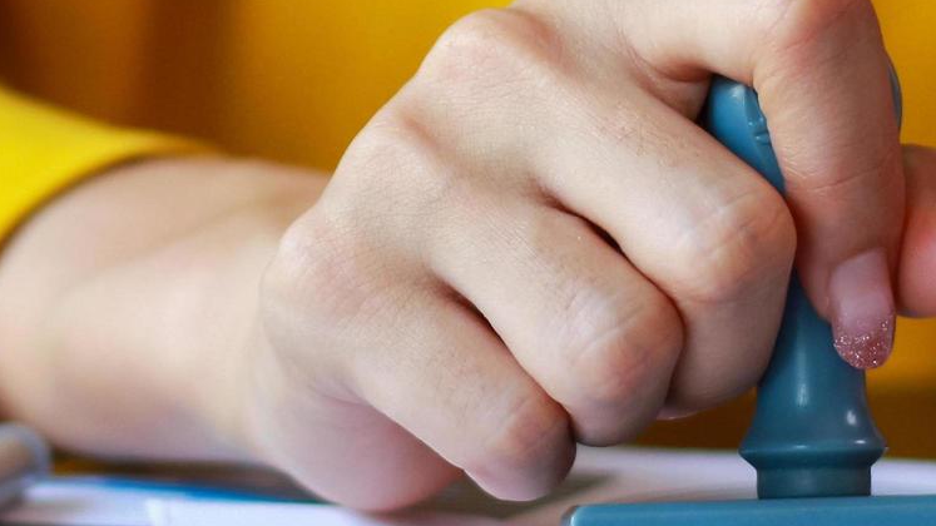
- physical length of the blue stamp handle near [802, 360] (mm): 69
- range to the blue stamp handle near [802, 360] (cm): 44.8
